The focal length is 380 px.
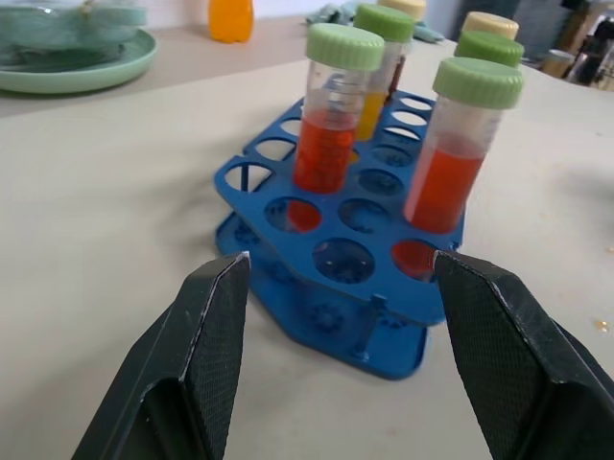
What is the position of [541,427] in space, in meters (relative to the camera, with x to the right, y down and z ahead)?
(0.039, 0.032, 0.061)

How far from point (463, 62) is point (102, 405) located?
6.42 inches

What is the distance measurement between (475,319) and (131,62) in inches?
15.82

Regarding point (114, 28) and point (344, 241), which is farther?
point (114, 28)

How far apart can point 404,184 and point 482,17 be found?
0.411 feet

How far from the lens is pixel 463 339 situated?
8.5 centimetres

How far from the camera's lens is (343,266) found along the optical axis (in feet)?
0.565

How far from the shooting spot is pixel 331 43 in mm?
153

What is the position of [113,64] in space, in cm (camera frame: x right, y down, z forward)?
(-19.0, -16.8, 37.4)

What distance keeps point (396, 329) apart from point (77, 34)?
1.257 feet

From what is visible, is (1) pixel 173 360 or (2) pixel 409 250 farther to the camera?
(2) pixel 409 250

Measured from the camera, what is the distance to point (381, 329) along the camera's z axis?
0.590 feet

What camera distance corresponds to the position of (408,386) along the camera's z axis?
163 millimetres

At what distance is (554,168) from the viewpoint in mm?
345

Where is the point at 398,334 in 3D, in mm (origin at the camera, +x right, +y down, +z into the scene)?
(45, 49, 180)

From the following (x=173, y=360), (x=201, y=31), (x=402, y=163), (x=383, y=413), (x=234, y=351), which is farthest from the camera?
(x=201, y=31)

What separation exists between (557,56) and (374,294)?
4.377 feet

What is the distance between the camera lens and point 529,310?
0.068m

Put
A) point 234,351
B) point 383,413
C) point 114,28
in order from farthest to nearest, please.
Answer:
1. point 114,28
2. point 383,413
3. point 234,351

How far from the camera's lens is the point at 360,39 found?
0.156 meters

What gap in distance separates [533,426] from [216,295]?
0.198 feet

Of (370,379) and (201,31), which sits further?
(201,31)

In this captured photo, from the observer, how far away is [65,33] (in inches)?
13.60
